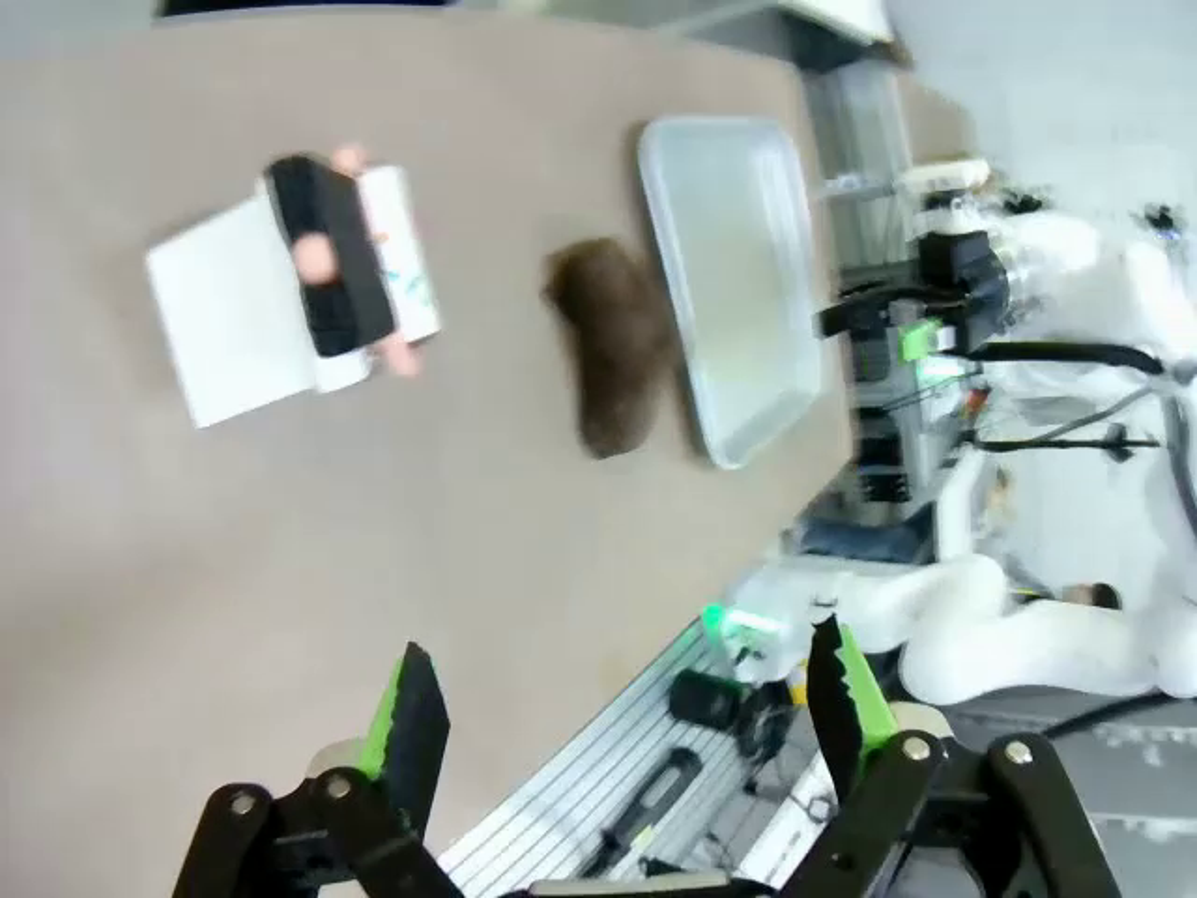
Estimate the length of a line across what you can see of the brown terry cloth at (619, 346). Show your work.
Physical size ≈ 17.1 cm
Edges: (594, 240), (642, 442)
Size in the image = √((642 - 594)² + (442 - 240)²) = 208 px
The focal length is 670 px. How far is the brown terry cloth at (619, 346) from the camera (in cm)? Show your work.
Distance from the camera = focal length × physical size / size in the image = 670 × 17.1 / 208 = 55.1 cm
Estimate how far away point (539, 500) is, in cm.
52.6
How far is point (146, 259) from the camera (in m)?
0.29
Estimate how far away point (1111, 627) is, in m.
0.64
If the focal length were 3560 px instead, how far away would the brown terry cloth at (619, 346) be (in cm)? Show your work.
Distance from the camera = focal length × physical size / size in the image = 3560 × 17.1 / 208 = 292.7 cm
